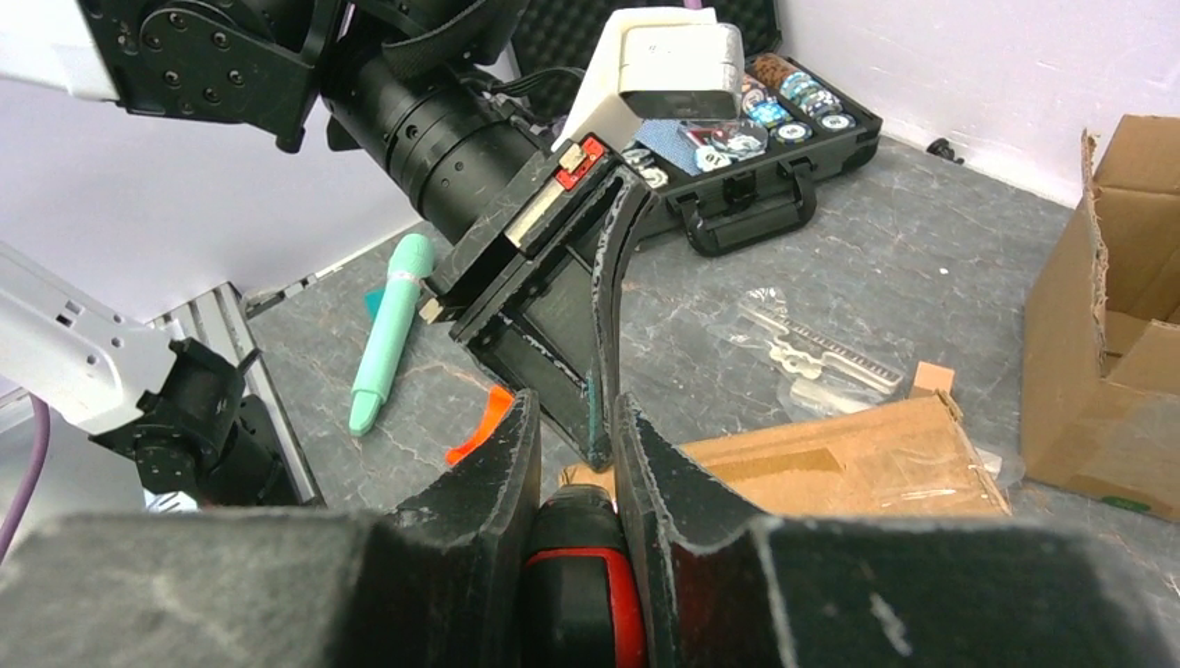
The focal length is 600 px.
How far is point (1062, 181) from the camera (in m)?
0.588
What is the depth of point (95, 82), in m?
0.226
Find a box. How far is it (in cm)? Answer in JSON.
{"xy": [1099, 416], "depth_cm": 34.0}
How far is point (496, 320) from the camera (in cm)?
24.5
